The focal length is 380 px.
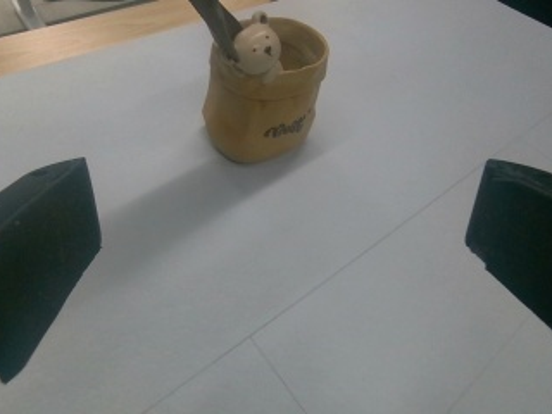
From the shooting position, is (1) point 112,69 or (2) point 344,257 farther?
(1) point 112,69

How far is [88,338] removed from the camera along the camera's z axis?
19.4 cm

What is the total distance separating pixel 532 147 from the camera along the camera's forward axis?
0.343 metres

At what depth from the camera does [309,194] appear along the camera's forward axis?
0.902ft

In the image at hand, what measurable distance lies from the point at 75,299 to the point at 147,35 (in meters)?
0.312

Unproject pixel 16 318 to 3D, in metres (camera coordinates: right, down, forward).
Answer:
(-0.043, 0.018, 0.060)

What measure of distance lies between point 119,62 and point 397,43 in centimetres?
29.4

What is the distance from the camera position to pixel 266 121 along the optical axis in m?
0.249

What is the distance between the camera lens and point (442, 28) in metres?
0.454

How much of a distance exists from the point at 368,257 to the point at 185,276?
118mm

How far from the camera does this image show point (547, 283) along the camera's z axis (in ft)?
0.238

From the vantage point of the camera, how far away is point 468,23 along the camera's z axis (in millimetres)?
471

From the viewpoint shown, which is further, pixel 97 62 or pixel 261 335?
pixel 97 62

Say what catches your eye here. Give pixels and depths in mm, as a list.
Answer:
- small tan pot (264, 95): 232 mm

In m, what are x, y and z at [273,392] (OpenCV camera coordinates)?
(-0.001, 0.095, 0.192)

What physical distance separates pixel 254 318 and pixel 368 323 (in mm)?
67

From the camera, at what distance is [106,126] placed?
11.29 inches

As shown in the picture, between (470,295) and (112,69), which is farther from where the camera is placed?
(112,69)
